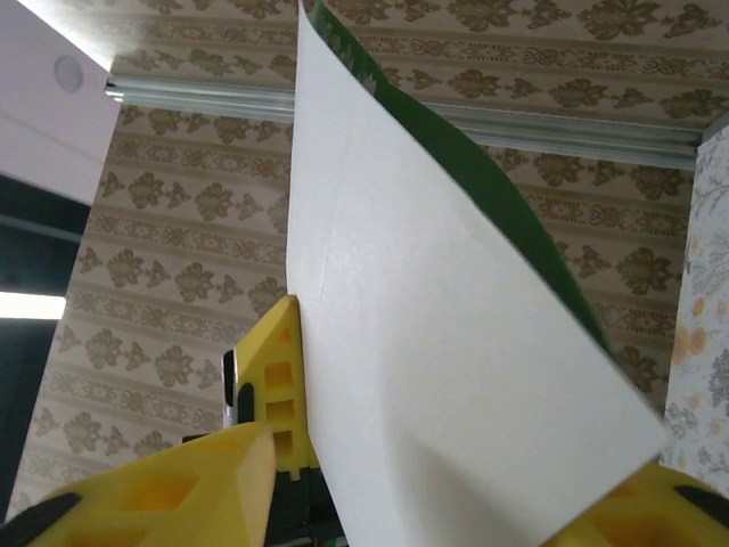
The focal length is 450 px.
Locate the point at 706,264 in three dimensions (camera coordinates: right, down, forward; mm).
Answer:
(381, -9, 494)

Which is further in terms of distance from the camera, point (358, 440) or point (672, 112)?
point (672, 112)

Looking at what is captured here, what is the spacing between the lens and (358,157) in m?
0.09

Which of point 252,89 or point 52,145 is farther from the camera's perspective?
point 52,145

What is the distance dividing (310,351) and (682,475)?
0.367 feet

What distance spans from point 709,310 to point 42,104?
223.0 cm

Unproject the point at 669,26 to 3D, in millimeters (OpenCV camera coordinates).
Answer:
(303, -248, 442)

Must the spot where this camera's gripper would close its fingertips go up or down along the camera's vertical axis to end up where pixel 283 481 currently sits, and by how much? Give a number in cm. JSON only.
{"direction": "down", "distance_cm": 4.1}

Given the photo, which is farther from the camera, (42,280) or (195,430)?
(42,280)

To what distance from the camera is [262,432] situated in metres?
0.09

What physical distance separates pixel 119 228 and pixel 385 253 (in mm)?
829

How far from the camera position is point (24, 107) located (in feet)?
5.65

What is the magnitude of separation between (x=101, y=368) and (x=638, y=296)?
0.86 metres

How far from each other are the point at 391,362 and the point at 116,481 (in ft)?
0.17

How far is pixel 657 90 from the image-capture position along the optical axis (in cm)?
54.4

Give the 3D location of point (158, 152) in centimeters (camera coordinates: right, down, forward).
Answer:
(-37.4, -21.7, 79.2)

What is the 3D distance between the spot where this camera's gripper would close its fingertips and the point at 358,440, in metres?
0.03

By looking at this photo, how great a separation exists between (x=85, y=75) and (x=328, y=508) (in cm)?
220.7

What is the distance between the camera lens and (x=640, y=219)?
0.64 meters

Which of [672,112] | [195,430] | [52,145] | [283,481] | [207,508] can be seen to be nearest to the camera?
[207,508]

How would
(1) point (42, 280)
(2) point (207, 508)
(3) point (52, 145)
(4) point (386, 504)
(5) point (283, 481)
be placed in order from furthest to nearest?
(1) point (42, 280) > (3) point (52, 145) > (5) point (283, 481) > (4) point (386, 504) > (2) point (207, 508)

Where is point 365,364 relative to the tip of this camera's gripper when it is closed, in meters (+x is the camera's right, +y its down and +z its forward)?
(-0.002, -0.014, 0.013)

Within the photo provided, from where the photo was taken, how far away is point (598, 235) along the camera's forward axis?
645mm

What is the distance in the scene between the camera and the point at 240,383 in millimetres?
162

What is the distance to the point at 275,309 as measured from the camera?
17.7cm

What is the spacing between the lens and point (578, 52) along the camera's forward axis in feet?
1.67

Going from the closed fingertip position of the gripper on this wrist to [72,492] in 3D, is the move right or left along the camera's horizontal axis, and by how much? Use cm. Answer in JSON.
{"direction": "left", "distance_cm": 4.5}
